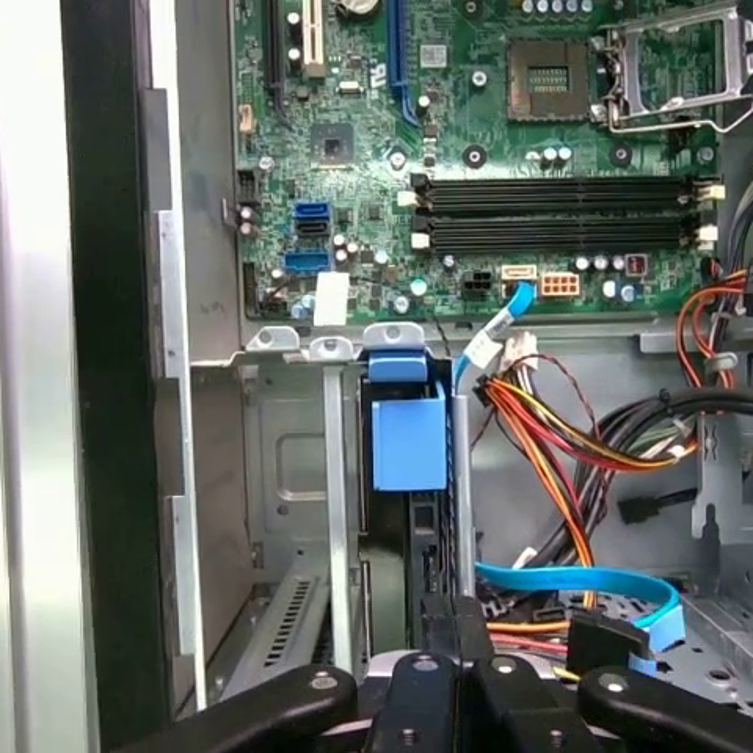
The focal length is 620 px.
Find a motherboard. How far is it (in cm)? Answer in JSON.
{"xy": [433, 152], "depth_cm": 31.6}
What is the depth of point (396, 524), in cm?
18.5
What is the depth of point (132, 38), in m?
0.158
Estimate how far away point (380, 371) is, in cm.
17.3
